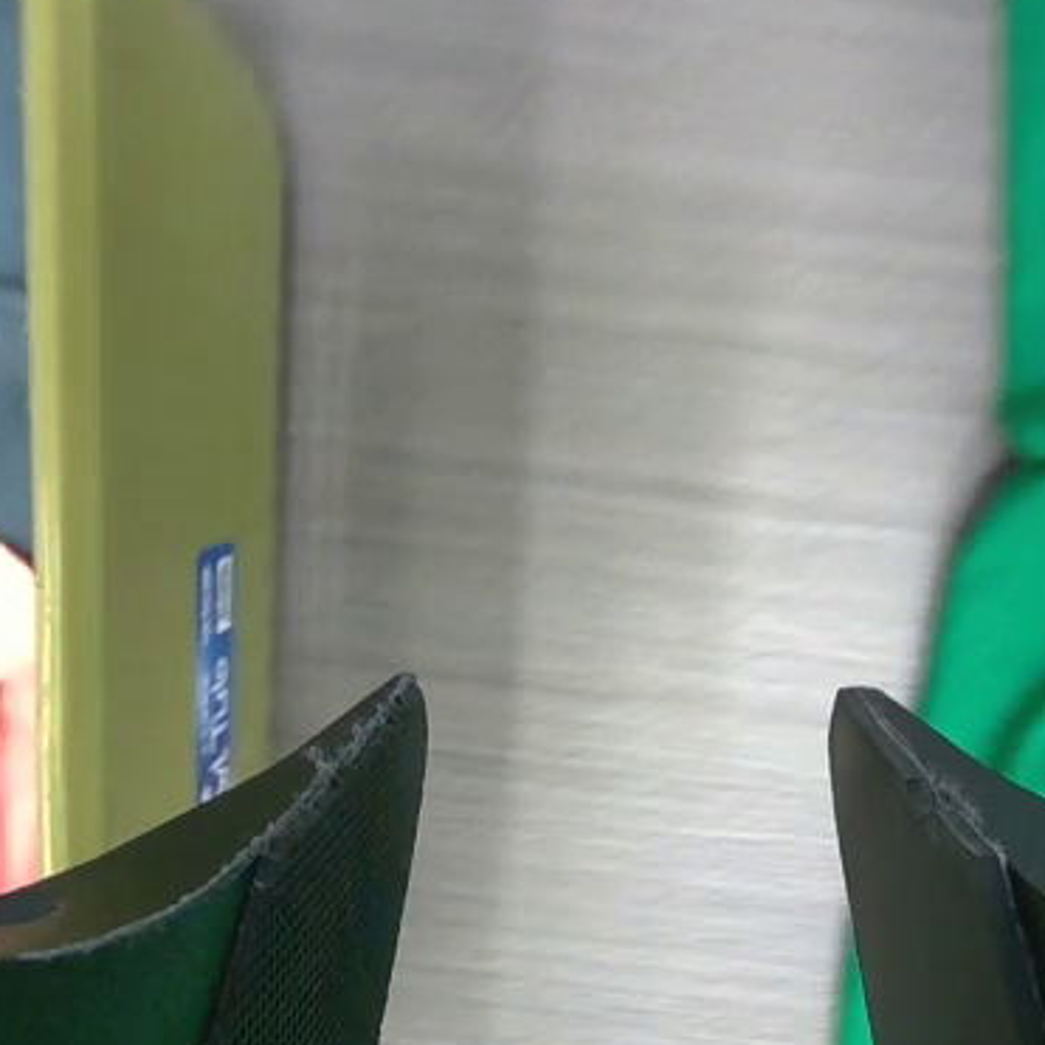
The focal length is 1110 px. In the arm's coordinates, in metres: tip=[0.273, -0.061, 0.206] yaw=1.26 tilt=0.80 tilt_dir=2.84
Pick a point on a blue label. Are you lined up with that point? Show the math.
Blue label: pixel (218, 615)
Going straight down, the gripper lands at: (651, 583)
Offset right in the picture: about -0.105 m
Offset up in the picture: about -0.001 m
Picture right, in the arm's axes = (cos(yaw), sin(yaw)) = (cos(1.26), sin(1.26)) = (0.306, 0.952)
Picture up, in the arm's axes = (-sin(yaw), cos(yaw)) = (-0.952, 0.306)
Move = offset right * picture right + offset up * picture up = -0.105 * (0.306, 0.952) + (-0.001) * (-0.952, 0.306) = (-0.031, -0.100) m
New position = tip + move = (0.273, -0.061) + (-0.031, -0.100) = (0.242, -0.161) m
Distance to move = sqrt((-0.031)^2 + (-0.100)^2) = 0.105 m
Lined up (within 0.02 m)? 0.105 >= 0.02, so no
